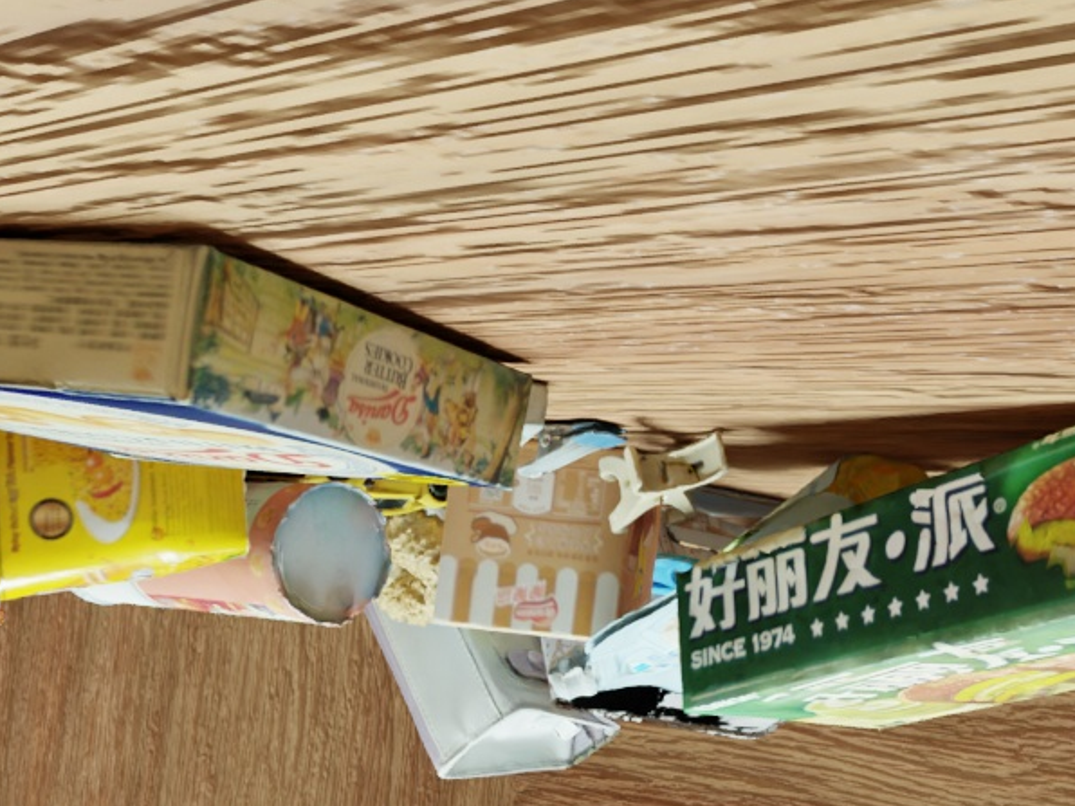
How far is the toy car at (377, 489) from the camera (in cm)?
92.5
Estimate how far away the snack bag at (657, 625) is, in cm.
75.1
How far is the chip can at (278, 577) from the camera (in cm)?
85.0
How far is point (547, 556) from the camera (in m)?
0.795
